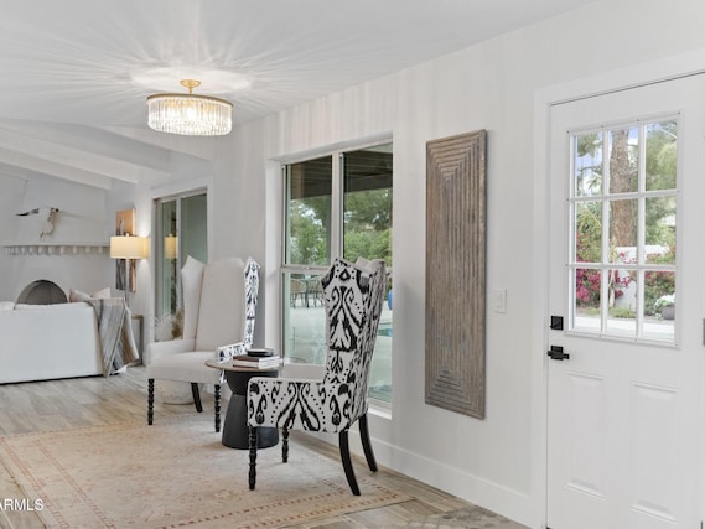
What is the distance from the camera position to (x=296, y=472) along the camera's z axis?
13.7 ft

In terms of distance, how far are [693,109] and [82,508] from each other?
11.1 ft

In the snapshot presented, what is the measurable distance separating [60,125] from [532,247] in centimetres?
491

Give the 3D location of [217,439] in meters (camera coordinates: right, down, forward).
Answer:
(-0.96, 1.24, 4.92)

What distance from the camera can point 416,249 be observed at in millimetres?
4173

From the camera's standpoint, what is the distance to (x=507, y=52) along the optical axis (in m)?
3.55

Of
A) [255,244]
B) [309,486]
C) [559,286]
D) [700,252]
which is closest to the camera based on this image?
[700,252]

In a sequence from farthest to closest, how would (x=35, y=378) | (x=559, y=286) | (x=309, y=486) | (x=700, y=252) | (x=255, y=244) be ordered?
(x=35, y=378) > (x=255, y=244) > (x=309, y=486) > (x=559, y=286) > (x=700, y=252)

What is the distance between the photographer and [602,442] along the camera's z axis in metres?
3.07

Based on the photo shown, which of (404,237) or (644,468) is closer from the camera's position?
(644,468)

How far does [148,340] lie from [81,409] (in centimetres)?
252

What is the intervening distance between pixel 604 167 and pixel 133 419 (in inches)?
161

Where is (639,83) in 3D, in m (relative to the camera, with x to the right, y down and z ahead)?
(1.20, -0.75, 2.90)

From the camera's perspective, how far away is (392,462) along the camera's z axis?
14.1 feet

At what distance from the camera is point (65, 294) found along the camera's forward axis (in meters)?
10.8

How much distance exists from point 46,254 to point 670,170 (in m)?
9.91

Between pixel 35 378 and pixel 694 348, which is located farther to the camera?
pixel 35 378

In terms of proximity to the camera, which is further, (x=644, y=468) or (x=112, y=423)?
(x=112, y=423)

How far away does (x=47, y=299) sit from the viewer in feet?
37.3

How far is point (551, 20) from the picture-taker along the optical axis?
329cm

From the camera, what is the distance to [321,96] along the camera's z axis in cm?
496

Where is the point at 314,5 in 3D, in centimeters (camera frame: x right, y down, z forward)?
(-18, -119, 318)

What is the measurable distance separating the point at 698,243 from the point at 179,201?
19.8 feet
